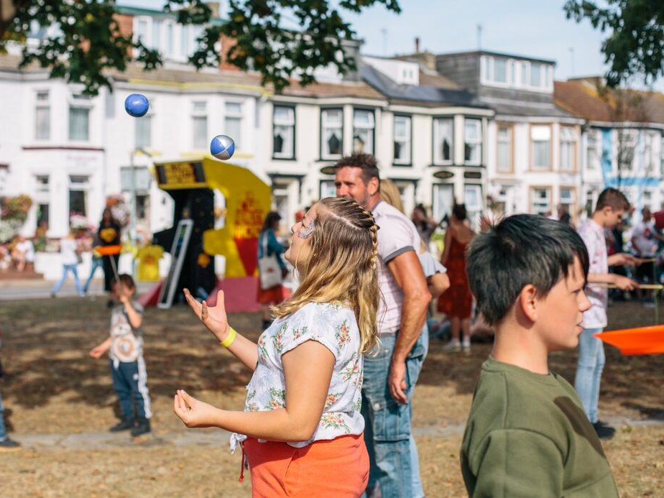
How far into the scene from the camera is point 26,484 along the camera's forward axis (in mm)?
6243

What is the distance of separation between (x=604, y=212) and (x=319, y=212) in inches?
176

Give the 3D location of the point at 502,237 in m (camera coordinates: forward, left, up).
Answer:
(2.17, -0.39, 0.03)

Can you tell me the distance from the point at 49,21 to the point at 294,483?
34.6ft

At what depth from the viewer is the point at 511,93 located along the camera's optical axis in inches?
1810

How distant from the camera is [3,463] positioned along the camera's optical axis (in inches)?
267

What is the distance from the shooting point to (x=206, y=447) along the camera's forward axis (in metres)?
7.21

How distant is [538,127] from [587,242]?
130ft

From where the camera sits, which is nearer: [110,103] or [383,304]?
[383,304]

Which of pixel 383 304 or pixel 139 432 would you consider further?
pixel 139 432

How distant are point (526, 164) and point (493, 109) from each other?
322 centimetres

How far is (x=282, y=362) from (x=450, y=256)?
29.5ft

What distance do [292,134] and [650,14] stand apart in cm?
2816

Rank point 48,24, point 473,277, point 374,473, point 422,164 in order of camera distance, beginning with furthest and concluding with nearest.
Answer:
point 422,164 → point 48,24 → point 374,473 → point 473,277

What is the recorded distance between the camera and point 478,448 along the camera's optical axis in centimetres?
204

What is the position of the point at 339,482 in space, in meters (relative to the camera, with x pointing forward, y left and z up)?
(3.04, -0.02, -0.74)

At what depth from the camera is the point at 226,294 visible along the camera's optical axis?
17.1 meters

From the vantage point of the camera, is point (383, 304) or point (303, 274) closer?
point (303, 274)

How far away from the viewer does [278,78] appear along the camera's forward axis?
35.7 ft

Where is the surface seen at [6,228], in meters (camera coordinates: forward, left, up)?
(30.07, 10.37, 0.66)

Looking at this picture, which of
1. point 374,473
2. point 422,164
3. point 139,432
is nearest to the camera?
point 374,473

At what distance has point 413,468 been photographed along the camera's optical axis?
4.93 meters

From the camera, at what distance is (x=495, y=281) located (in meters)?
2.16
